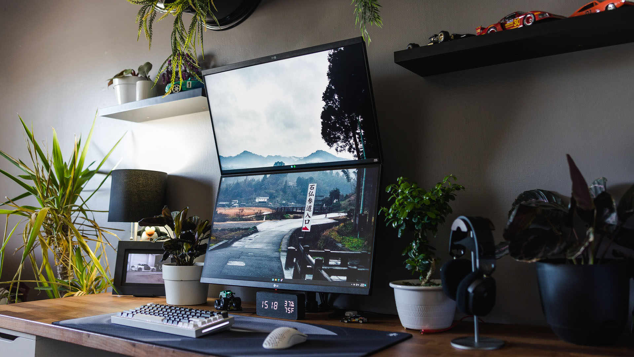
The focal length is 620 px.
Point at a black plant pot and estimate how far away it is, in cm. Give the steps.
Location: (585, 300)
Endpoints: (538, 284), (627, 314)
Apparent size = √((627 - 538)² + (314 - 284)²) = 94 px
Actual size ≈ 19.4 cm
Distance from the camera = focal length · actual size / apparent size = 620 · 19.4 / 94 = 128.0 cm
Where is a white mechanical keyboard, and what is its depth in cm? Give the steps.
Location: (175, 320)
Endpoints: (111, 316), (232, 323)
Apparent size = √((232 - 111)² + (323 - 316)²) = 121 px
Actual size ≈ 29.1 cm
Distance from the camera = focal length · actual size / apparent size = 620 · 29.1 / 121 = 149.1 cm
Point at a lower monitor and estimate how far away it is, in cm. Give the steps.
Location: (296, 230)
Endpoints: (210, 243), (376, 218)
Apparent size = √((376 - 210)² + (243 - 218)²) = 168 px
Actual size ≈ 47.7 cm
Distance from the camera = focal length · actual size / apparent size = 620 · 47.7 / 168 = 176.0 cm
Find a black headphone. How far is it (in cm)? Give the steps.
Location: (473, 270)
Endpoints: (470, 217), (472, 314)
Apparent size = √((472 - 470)² + (314 - 217)²) = 97 px
Actual size ≈ 20.2 cm
Distance from the camera = focal length · actual size / apparent size = 620 · 20.2 / 97 = 129.1 cm
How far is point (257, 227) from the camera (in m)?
1.849
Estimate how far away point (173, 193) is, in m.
2.286
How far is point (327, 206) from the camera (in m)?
1.733
